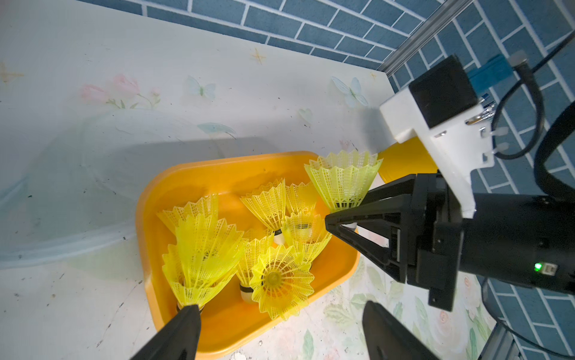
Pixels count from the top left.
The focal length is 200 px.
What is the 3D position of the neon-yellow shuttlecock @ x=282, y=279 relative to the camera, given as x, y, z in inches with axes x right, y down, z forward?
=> (0.1, 3.8, 9.4)
